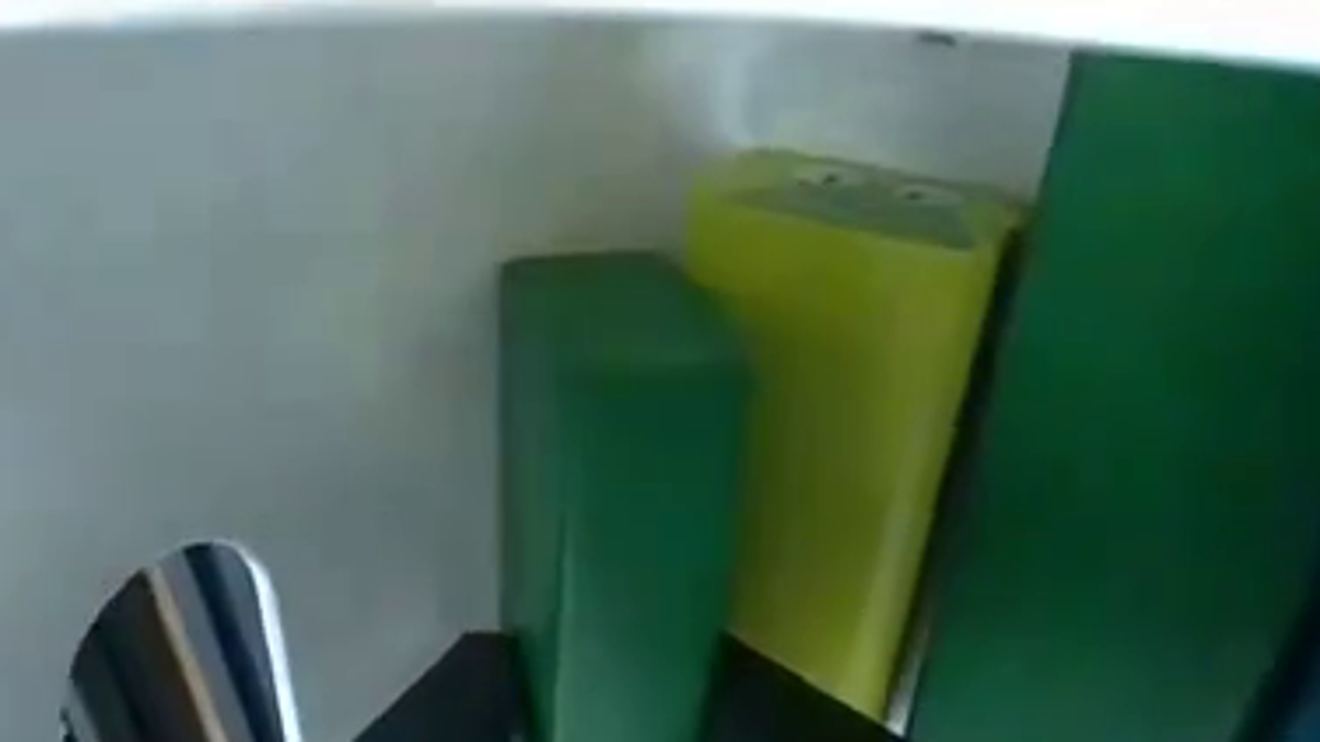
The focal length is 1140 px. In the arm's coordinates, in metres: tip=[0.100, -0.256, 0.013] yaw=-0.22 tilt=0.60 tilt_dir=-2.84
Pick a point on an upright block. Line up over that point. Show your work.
Upright block: pixel (603, 663)
Where the gripper would land: (604, 678)
Gap right in the picture ≈ 0.005 m
Gap up in the picture ≈ 0.015 m
Picture right, in the arm's axes = (cos(yaw), sin(yaw)) = (cos(-0.22), sin(-0.22)) = (0.976, -0.218)
Picture up, in the arm's axes = (-sin(yaw), cos(yaw)) = (0.218, 0.976)
Move = gap right · picture right + gap up · picture up = 0.005 · (0.976, -0.218) + 0.015 · (0.218, 0.976) = (0.008, 0.014) m
New position = tip + move = (0.100, -0.256) + (0.008, 0.014) = (0.108, -0.242) m
Distance to move = √(0.008² + 0.014²) = 0.016 m
Already lined up (within 0.02 m)? 0.016 < 0.02, so yes
